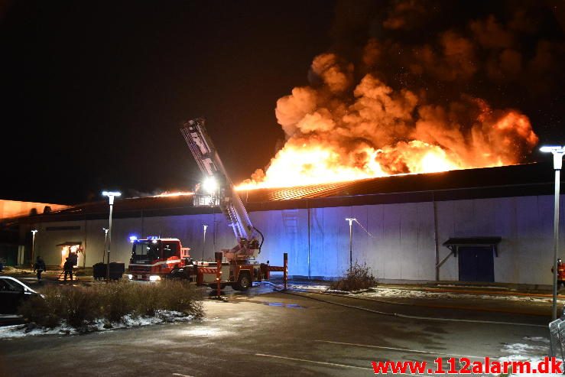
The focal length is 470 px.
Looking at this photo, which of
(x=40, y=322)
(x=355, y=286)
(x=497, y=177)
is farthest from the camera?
(x=497, y=177)

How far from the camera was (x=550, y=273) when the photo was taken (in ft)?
85.5

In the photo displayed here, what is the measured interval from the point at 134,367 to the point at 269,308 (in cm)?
905

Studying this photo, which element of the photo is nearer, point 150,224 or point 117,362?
point 117,362

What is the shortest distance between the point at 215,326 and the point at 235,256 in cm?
1179

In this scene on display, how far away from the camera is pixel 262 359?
30.1 feet

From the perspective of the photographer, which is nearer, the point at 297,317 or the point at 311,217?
the point at 297,317

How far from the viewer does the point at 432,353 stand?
9.88 metres

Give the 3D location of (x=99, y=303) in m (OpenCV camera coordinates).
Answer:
(-4.97, 3.13, 12.86)

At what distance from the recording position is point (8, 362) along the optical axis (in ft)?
28.9

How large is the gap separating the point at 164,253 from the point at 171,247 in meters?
0.55

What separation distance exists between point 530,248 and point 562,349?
2123 centimetres

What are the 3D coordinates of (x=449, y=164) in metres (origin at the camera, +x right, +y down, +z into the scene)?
(15.68, -2.22, 44.47)

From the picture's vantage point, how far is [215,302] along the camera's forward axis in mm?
19125

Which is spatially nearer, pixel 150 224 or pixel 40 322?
pixel 40 322

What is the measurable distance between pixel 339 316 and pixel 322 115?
34870mm

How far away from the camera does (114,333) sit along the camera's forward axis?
38.8ft

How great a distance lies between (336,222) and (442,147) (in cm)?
2053

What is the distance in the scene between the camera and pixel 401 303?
738 inches

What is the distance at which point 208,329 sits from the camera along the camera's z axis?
12.6 metres

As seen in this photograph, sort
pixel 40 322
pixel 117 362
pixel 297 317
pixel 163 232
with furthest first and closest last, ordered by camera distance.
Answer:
pixel 163 232, pixel 297 317, pixel 40 322, pixel 117 362

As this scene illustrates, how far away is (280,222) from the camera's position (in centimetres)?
3553

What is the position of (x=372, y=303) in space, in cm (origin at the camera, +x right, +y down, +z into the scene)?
(355, 454, 1869)
